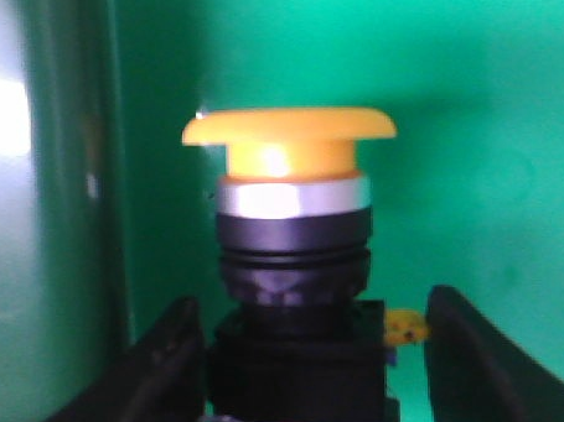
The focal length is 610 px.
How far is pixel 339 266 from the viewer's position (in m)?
0.103

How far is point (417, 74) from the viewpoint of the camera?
0.164m

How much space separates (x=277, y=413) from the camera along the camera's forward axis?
0.323ft

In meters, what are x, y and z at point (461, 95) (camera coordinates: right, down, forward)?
(0.050, -0.032, 0.166)

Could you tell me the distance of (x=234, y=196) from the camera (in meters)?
0.103

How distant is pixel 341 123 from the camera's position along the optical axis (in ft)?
0.335

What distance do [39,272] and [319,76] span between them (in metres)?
0.088

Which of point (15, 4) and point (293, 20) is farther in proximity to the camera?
point (293, 20)

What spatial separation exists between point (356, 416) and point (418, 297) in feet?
0.266

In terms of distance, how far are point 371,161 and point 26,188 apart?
0.302 feet

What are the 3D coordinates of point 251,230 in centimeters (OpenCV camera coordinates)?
(-0.5, 0.3, 10.2)

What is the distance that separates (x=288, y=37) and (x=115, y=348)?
90 mm

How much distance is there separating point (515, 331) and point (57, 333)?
12.6cm

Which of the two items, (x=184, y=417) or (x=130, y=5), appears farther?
(x=130, y=5)

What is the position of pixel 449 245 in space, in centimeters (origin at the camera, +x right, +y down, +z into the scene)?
(4.8, 1.0, 17.3)

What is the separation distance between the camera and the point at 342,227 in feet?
0.340

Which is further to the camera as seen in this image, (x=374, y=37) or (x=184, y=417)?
(x=374, y=37)

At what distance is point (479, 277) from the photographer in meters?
0.174

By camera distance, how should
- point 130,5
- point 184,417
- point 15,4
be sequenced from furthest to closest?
point 130,5 → point 15,4 → point 184,417

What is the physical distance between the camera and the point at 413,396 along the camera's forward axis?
0.259 feet

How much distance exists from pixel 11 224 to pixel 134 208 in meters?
0.061

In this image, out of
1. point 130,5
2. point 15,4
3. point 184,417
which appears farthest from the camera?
point 130,5

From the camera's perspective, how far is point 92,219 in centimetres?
11.0
